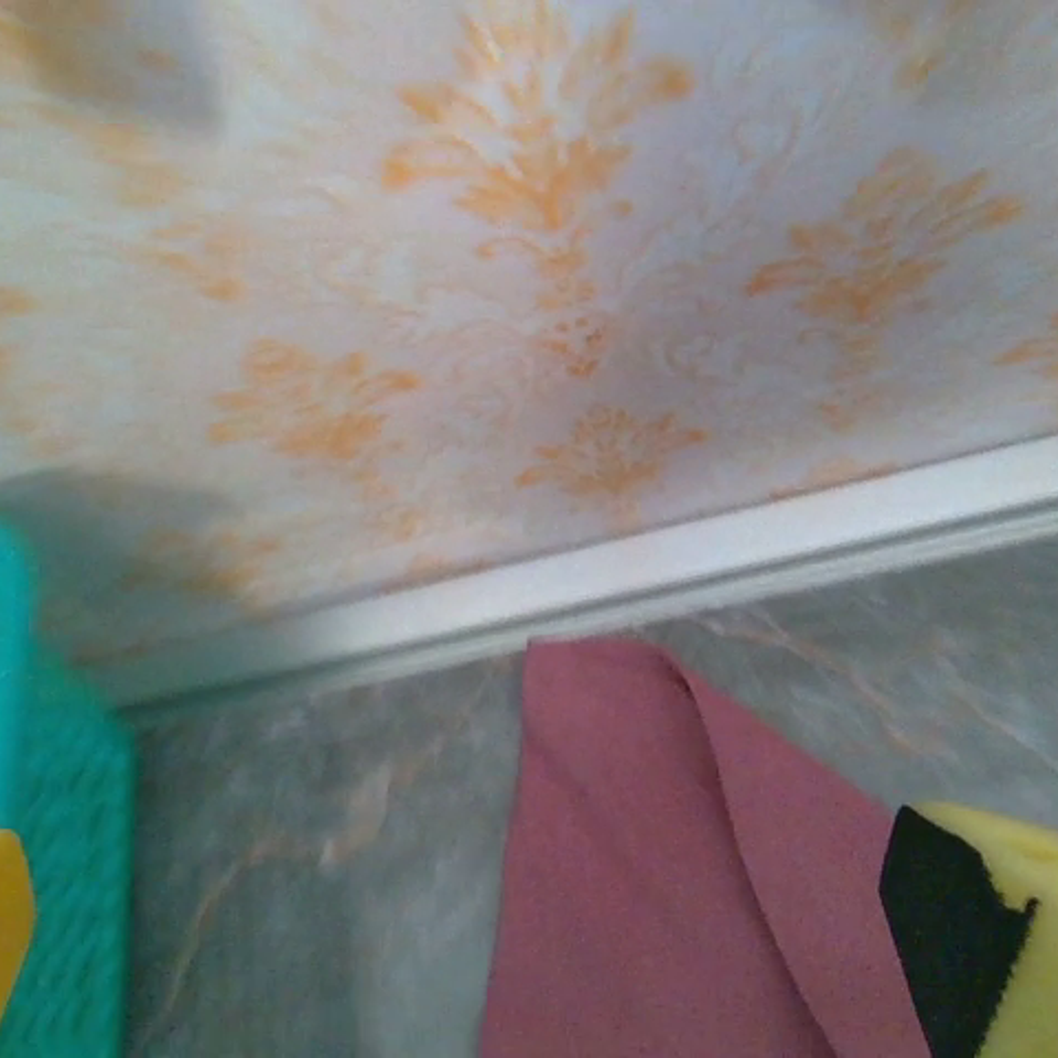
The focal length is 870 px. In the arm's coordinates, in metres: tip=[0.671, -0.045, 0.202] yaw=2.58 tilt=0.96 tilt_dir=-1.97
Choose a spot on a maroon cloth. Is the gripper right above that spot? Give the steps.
Maroon cloth: at (695, 913)
Going straight down, the gripper lands at: (608, 936)
Error right in the image ≈ 0.025 m
Error up in the image ≈ 0.006 m
Image right, in the arm's axes = (cos(yaw), sin(yaw)) = (cos(2.58), sin(2.58)) = (-0.846, 0.533)
Image up, in the arm's axes = (-sin(yaw), cos(yaw)) = (-0.533, -0.846)
Move = error right × image right + error up × image up = 0.025 × (-0.846, 0.533) + 0.006 × (-0.533, -0.846) = (-0.024, 0.008) m
Goal = tip + move = (0.671, -0.045) + (-0.024, 0.008) = (0.647, -0.037) m
Length of the move = √((-0.024)² + 0.008²) = 0.025 m
Lined up (within 0.02 m)? 0.025 ≥ 0.02, so no
